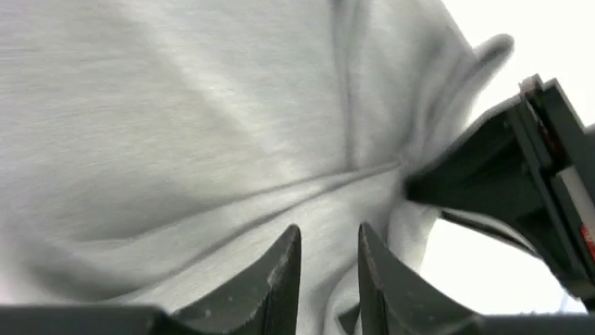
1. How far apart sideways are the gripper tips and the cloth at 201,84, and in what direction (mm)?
Left by 55 mm.
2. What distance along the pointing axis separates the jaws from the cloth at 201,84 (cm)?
Approx. 7.2 cm.
